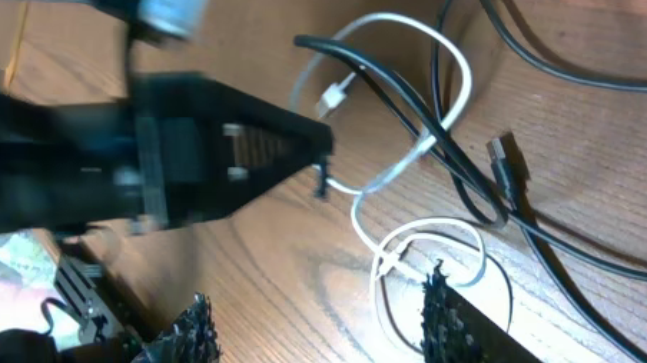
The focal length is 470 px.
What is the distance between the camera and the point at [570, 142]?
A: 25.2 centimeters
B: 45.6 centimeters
A: 25.2 centimeters
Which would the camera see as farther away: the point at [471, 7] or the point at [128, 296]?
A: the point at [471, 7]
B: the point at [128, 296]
B: the point at [128, 296]
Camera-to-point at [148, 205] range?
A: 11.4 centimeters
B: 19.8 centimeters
B: 19.8 centimeters
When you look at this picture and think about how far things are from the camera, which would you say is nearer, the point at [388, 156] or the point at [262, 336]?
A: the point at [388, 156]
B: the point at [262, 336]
A: the point at [388, 156]
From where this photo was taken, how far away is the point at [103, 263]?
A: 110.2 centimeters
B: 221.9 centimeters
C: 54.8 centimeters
C: 54.8 centimeters
